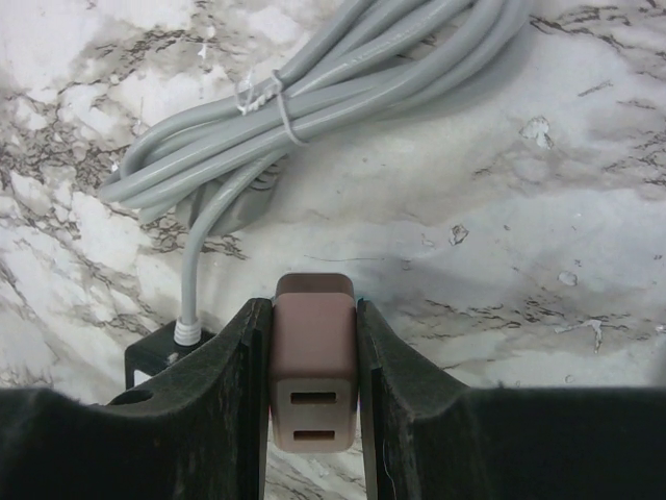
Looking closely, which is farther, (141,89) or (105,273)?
(105,273)

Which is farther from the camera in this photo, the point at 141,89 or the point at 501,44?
the point at 141,89

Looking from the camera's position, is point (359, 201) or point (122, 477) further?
point (359, 201)

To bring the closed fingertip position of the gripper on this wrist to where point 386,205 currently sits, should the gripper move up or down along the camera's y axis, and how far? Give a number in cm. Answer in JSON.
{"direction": "up", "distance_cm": 3.8}

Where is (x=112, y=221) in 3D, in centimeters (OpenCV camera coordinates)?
(-12.6, -1.6, 25.7)

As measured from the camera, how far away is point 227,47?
0.649 feet

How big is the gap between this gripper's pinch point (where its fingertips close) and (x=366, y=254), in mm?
51

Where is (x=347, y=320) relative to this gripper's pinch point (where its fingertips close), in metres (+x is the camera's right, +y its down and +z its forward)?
(0.010, 0.001, -0.015)

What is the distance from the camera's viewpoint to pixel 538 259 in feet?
0.537

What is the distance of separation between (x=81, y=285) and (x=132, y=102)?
4.95 inches

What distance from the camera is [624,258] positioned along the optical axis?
0.152 metres

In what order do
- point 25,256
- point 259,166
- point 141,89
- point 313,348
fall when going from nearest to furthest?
point 313,348 < point 259,166 < point 141,89 < point 25,256

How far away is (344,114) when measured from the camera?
0.472ft

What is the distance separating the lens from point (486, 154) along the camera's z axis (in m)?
0.163

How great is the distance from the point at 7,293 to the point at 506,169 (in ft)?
1.136

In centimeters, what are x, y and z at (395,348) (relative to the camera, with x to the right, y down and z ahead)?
(1.4, 2.2, 9.9)

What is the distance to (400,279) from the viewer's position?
0.189 metres

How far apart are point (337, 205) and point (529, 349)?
95 mm

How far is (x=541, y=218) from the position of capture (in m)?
0.160

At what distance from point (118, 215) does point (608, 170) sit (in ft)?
0.777

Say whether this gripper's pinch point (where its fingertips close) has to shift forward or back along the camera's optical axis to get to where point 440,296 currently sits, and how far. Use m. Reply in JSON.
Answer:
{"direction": "forward", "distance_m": 0.034}

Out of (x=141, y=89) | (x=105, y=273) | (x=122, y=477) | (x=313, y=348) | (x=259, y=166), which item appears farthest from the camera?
(x=105, y=273)

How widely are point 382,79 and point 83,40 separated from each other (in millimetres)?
181

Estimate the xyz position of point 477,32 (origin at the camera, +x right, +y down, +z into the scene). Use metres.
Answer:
(0.044, -0.066, 0.136)

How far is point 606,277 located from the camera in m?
0.155

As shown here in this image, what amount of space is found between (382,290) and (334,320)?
64 mm

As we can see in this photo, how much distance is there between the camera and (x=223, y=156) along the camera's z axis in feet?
0.523
